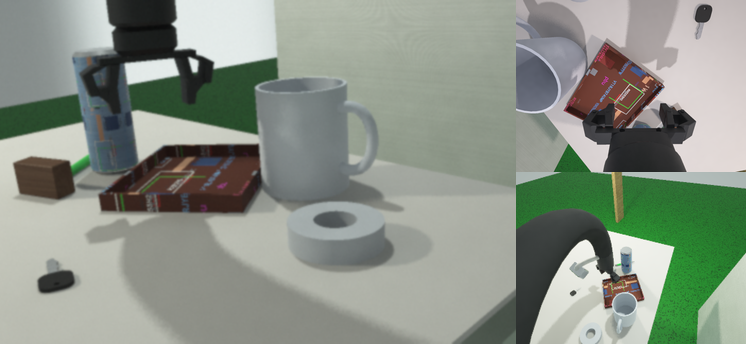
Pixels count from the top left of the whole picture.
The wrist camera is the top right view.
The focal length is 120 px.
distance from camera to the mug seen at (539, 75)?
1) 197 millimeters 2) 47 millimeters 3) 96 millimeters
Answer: 1
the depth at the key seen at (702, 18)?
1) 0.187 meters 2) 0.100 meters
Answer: 1
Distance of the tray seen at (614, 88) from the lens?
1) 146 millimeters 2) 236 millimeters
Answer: 2
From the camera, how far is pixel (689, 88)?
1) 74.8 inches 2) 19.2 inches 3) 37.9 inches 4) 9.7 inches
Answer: 4
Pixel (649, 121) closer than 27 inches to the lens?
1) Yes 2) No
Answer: 1
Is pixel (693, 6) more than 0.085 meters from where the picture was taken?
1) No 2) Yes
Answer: 2
